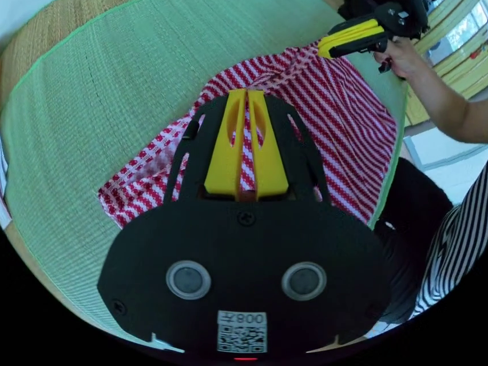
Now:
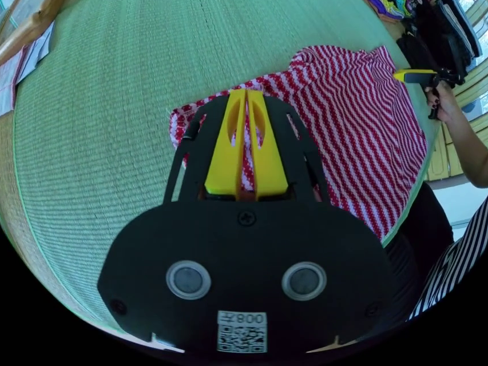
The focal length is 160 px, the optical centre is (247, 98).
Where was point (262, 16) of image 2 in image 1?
[153, 60]
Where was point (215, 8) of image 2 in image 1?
[104, 72]
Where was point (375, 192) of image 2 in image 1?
hidden
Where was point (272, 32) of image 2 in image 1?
[166, 78]
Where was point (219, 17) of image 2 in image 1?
[109, 83]
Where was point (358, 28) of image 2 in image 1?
[285, 16]
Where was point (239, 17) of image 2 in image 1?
[128, 73]
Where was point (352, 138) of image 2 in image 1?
hidden
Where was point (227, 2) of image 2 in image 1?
[115, 58]
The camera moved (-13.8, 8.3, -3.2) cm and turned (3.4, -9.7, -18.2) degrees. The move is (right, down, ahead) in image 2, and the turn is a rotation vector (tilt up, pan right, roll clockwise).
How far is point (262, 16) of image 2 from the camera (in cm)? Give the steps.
Match in image 1: (153, 60)
Lens distortion: too large to triangulate
Estimated depth ~ 33.8 cm
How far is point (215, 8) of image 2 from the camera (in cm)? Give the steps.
Match in image 1: (104, 72)
Lens distortion: too large to triangulate
Estimated depth ~ 31.2 cm
